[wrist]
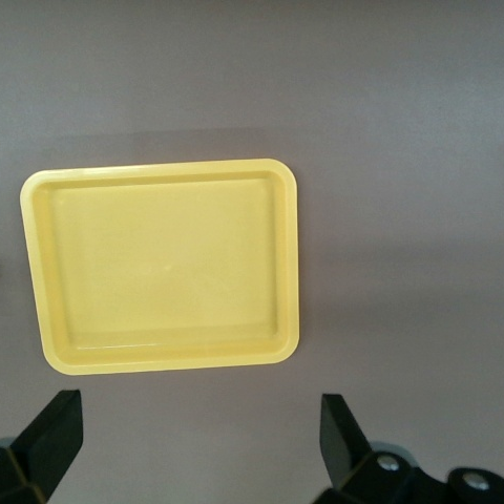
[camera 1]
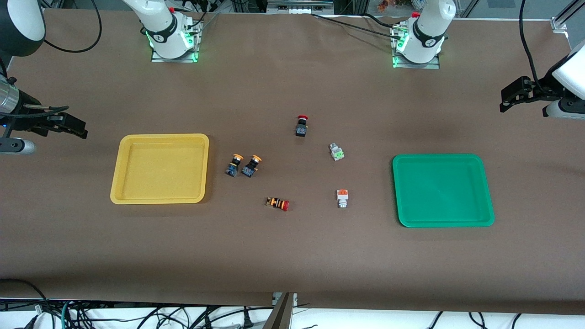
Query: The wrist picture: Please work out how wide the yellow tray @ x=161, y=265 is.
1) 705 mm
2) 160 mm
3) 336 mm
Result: 3
